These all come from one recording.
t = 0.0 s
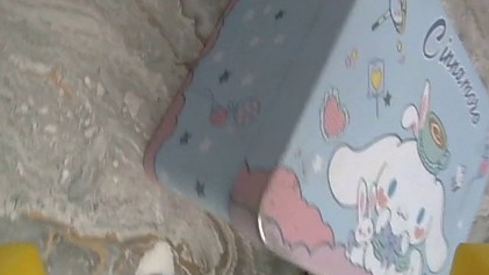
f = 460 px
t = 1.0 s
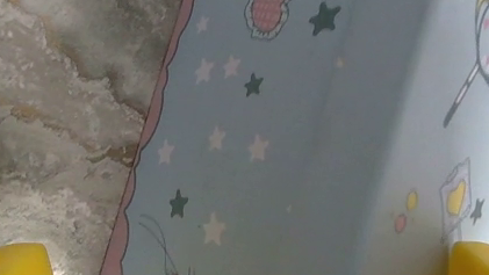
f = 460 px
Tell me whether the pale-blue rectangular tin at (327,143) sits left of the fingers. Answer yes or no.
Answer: No
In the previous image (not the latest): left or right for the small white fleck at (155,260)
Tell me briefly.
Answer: Confirmed: left.
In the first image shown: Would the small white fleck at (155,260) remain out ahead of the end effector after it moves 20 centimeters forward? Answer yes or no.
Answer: No
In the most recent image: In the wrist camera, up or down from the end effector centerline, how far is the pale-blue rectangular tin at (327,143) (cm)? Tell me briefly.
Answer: Nudge it 3.2 centimeters up.
